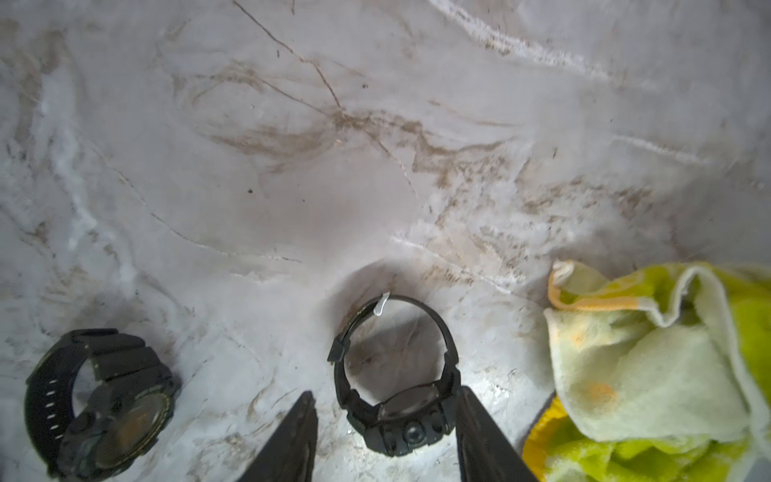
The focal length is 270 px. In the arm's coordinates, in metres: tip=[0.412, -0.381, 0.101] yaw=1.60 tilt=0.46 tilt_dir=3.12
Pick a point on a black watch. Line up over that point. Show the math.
Black watch: at (408, 422)
Spot straight below the gripper: (377, 330)
Offset right in the image ≈ 0.014 m
Offset up in the image ≈ -0.029 m
Image right, in the arm's axes = (cos(yaw), sin(yaw)) = (cos(1.60), sin(1.60)) = (-0.029, 1.000)
Image up, in the arm's axes = (-sin(yaw), cos(yaw)) = (-1.000, -0.029)
Move = offset right * image right + offset up * image up = 0.014 * (-0.029, 1.000) + (-0.029) * (-1.000, -0.029) = (0.029, 0.015) m
New position = tip + move = (0.412, -0.381) + (0.029, 0.015) = (0.441, -0.366) m
Distance to move = sqrt(0.029^2 + 0.015^2) = 0.033 m
Lined up already (within 0.02 m)? 0.033 >= 0.02, so no
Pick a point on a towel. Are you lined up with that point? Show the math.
Towel: at (659, 338)
Spot straight below the gripper: (377, 330)
Offset right in the image ≈ 0.144 m
Offset up in the image ≈ 0.007 m (as if seen from straight overhead; perspective puts the point's pixel below the landing spot)
Image right, in the arm's axes = (cos(yaw), sin(yaw)) = (cos(1.60), sin(1.60)) = (-0.029, 1.000)
Image up, in the arm's axes = (-sin(yaw), cos(yaw)) = (-1.000, -0.029)
Move = offset right * image right + offset up * image up = 0.144 * (-0.029, 1.000) + 0.007 * (-1.000, -0.029) = (-0.011, 0.144) m
New position = tip + move = (0.412, -0.381) + (-0.011, 0.144) = (0.401, -0.237) m
Distance to move = sqrt((-0.011)^2 + 0.144^2) = 0.144 m
Lined up (within 0.02 m)? 0.144 >= 0.02, so no
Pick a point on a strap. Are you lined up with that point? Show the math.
Strap: at (119, 354)
Spot straight below the gripper: (377, 330)
Offset right in the image ≈ -0.147 m
Offset up in the image ≈ -0.004 m
Image right, in the arm's axes = (cos(yaw), sin(yaw)) = (cos(1.60), sin(1.60)) = (-0.029, 1.000)
Image up, in the arm's axes = (-sin(yaw), cos(yaw)) = (-1.000, -0.029)
Move = offset right * image right + offset up * image up = -0.147 * (-0.029, 1.000) + (-0.004) * (-1.000, -0.029) = (0.008, -0.147) m
New position = tip + move = (0.412, -0.381) + (0.008, -0.147) = (0.420, -0.528) m
Distance to move = sqrt(0.008^2 + (-0.147)^2) = 0.147 m
Lined up (within 0.02 m)? 0.147 >= 0.02, so no
